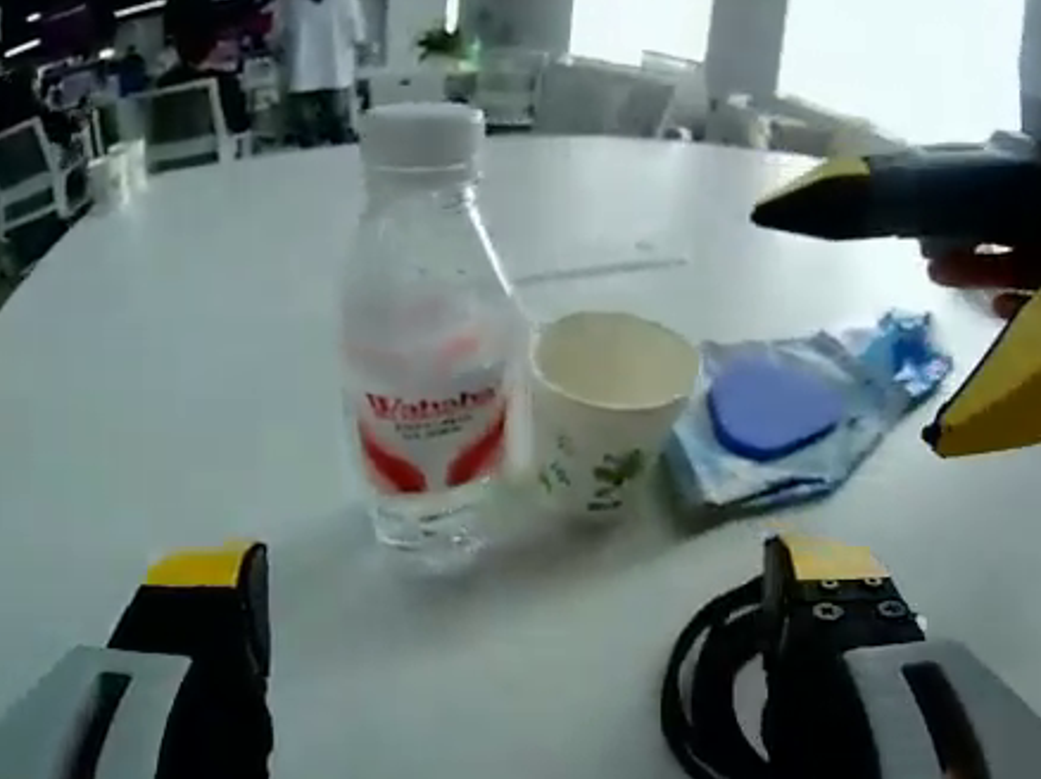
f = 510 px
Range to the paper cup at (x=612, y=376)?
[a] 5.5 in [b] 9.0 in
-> b
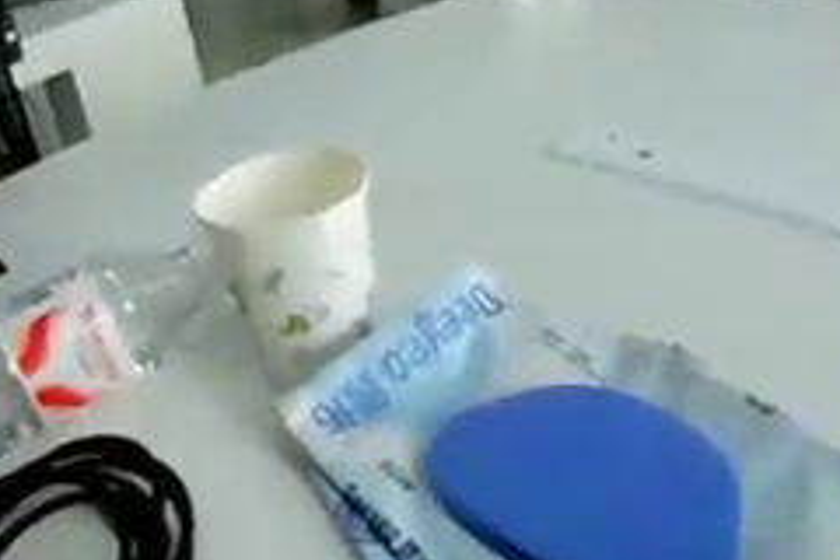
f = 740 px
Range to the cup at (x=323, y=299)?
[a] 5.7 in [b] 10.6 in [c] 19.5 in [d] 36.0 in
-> b
